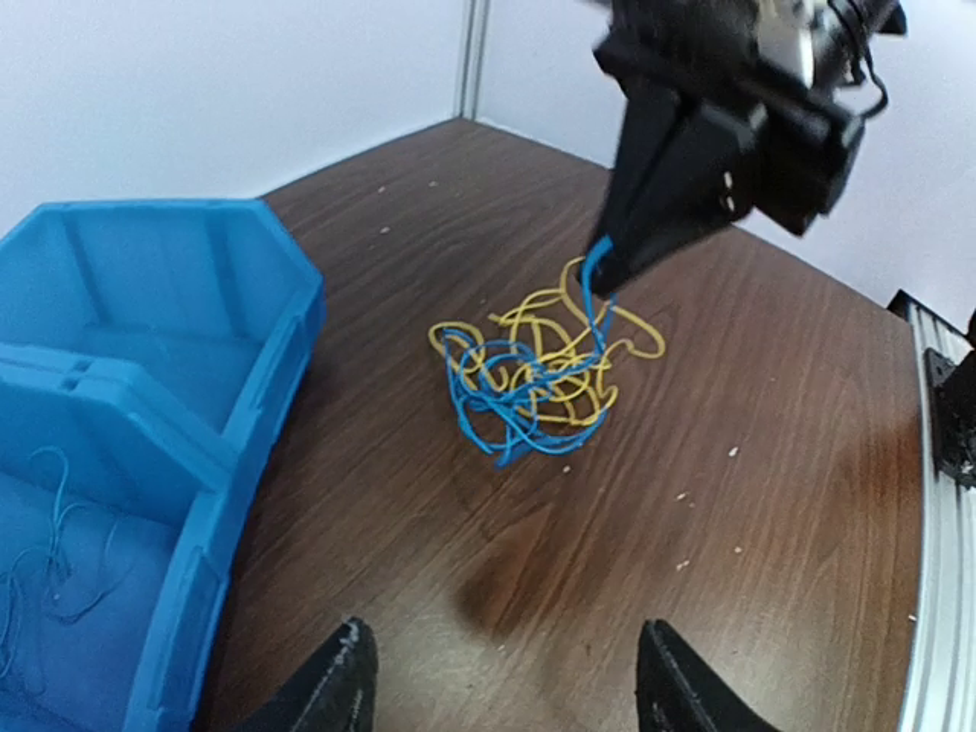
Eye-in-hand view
Question: Is the blue bin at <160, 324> beyond where the jaws end up after a 20 centimeters advance along their pointing direction? Return a boolean.
Answer: true

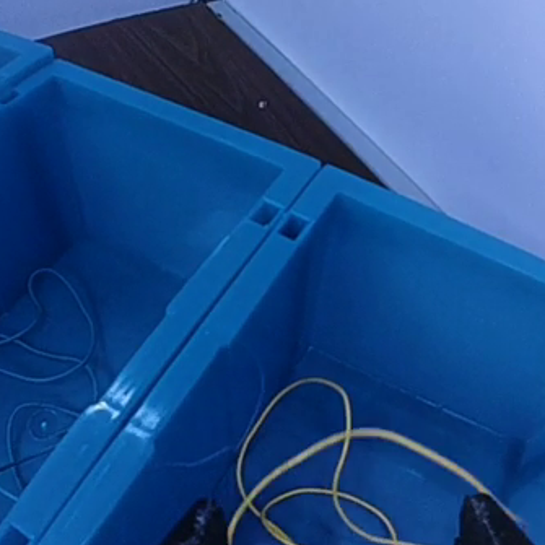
Question: Is the blue bin at <87, 178> beyond where the jaws end up after a 30 centimeters advance along their pointing direction? Return a boolean.
Answer: false

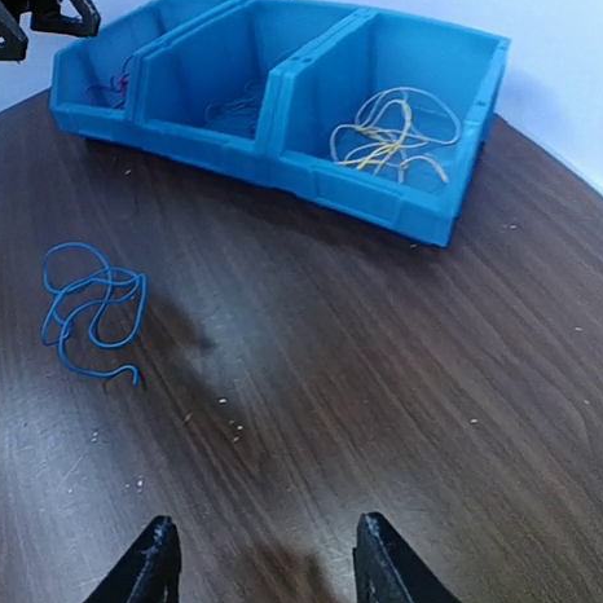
Question: Is the three-compartment bin at <356, 110> beyond where the jaws end up after a 30 centimeters advance along their pointing direction? Return a boolean.
Answer: true

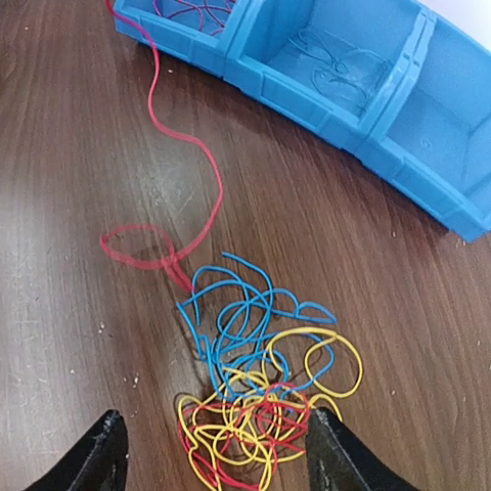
Question: Is the blue bin at <448, 142> beyond where the jaws end up after a 20 centimeters advance along their pointing direction? Return a boolean.
Answer: true

